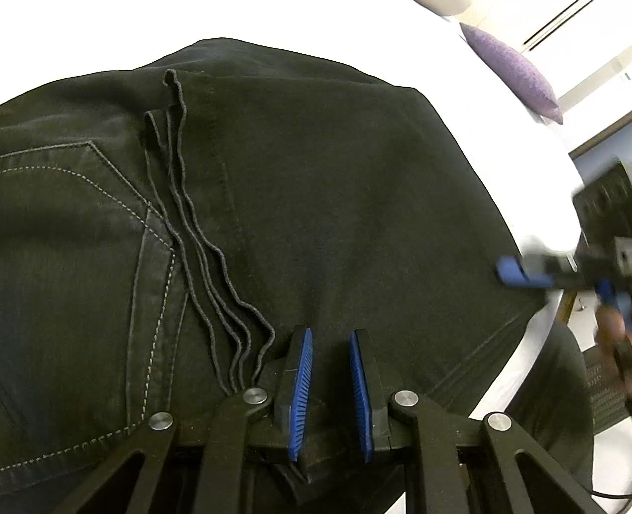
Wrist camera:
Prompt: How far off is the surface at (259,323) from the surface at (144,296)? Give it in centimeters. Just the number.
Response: 5

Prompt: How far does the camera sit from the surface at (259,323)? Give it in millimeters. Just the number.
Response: 124

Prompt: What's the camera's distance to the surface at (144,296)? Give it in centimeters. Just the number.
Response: 11

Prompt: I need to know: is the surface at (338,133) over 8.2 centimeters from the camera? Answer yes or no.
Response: Yes

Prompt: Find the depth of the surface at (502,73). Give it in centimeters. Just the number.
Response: 78

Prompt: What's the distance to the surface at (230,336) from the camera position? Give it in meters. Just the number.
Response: 0.12

